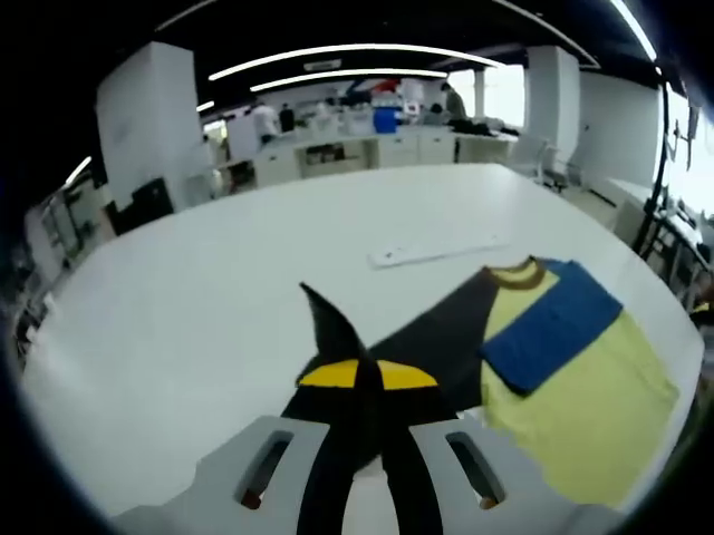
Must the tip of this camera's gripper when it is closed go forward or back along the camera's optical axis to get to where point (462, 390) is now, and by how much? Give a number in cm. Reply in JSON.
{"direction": "forward", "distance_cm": 7.7}

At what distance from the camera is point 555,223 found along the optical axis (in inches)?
18.61

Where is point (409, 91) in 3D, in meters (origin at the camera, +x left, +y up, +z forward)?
(-1.066, 4.134, 4.617)

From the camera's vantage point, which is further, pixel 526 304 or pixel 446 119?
pixel 446 119

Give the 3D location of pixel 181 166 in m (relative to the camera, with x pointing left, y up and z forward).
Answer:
(1.962, 1.016, 1.799)

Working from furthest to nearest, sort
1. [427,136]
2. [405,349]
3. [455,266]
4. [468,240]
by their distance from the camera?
[427,136] → [468,240] → [455,266] → [405,349]

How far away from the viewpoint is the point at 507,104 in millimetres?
3555

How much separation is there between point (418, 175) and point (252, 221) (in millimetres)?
573

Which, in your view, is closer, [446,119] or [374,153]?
[374,153]

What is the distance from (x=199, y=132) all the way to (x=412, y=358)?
3347 millimetres

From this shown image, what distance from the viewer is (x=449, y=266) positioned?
14.70 inches

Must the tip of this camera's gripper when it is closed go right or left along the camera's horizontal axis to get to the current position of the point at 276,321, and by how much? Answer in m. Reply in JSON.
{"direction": "left", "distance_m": 0.121}

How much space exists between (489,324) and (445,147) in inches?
91.46

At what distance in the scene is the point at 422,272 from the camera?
0.37 meters

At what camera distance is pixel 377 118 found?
201.3cm

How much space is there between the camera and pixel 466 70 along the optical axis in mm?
4091

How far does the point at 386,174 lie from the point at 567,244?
0.64 m

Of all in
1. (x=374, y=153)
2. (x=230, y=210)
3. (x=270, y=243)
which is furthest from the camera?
(x=374, y=153)

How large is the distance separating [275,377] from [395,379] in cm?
20.4

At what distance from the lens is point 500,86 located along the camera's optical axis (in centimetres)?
350.5

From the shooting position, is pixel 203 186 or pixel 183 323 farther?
pixel 203 186

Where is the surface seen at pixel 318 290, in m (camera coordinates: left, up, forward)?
(0.071, -0.042, 0.351)

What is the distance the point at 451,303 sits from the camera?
0.995 feet

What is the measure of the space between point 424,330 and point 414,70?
22.490ft

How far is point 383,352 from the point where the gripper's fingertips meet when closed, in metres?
0.14

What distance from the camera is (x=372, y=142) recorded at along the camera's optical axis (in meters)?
2.20

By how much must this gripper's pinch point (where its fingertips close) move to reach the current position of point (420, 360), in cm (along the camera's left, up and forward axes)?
(-6.1, -5.6, 11.4)
